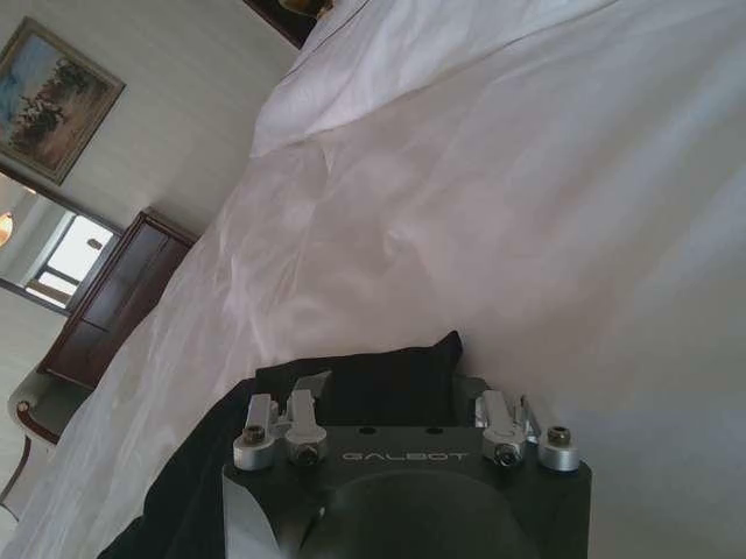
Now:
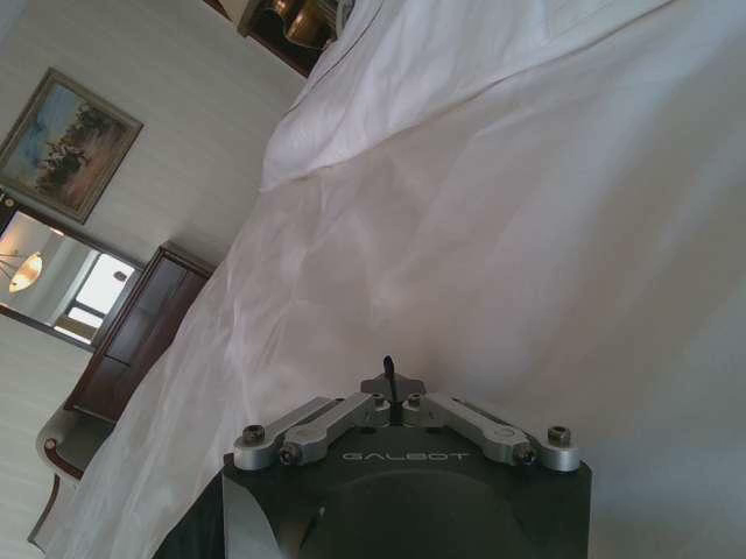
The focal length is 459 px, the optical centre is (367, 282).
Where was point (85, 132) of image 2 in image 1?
[64, 88]
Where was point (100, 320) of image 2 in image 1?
[73, 286]
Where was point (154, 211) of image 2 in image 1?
[135, 175]
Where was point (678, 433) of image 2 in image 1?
[678, 300]
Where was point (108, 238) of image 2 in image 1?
[86, 200]
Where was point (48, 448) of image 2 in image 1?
[20, 411]
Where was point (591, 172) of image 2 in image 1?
[607, 111]
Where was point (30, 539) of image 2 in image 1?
[1, 503]
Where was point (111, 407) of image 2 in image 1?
[86, 372]
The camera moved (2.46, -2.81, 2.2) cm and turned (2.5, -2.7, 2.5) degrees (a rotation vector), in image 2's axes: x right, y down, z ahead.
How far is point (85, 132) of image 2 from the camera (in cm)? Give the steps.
Same point in image 1: (64, 88)
Lens distortion: small
With the camera's turn undone = (64, 88) rotated by (-2.5, 2.7, -2.5) degrees = (91, 129)
Shift in x = 91 - 85 = 6 px, too small to triangulate
Estimated depth ≈ 289.5 cm
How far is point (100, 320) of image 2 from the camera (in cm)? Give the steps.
Same point in image 1: (73, 286)
Lens distortion: small
With the camera's turn undone = (73, 286) rotated by (-2.5, 2.7, -2.5) degrees = (103, 318)
Shift in x = 103 - 100 = 3 px, too small to triangulate
Estimated depth ≈ 306.3 cm
